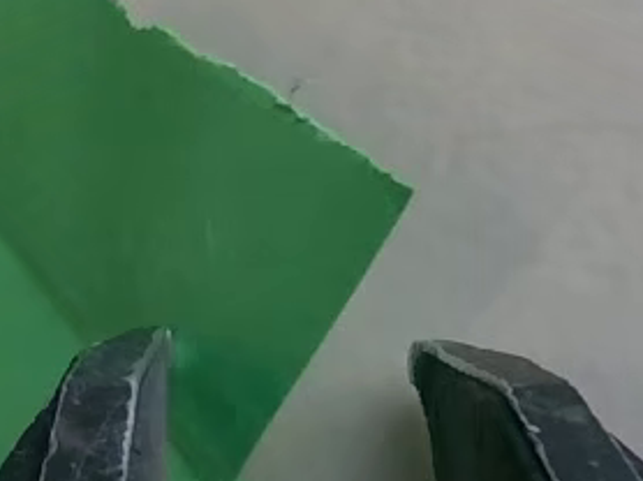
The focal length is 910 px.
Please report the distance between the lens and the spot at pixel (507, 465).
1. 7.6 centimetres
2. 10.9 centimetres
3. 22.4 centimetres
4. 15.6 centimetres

1

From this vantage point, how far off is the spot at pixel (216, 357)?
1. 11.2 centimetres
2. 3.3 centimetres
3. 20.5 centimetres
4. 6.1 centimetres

1

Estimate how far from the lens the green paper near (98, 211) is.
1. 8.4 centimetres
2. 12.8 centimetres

2

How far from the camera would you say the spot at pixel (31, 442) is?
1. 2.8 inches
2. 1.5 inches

1

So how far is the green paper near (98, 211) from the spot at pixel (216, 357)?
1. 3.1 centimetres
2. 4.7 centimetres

1

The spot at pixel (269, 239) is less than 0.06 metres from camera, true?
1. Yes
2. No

2

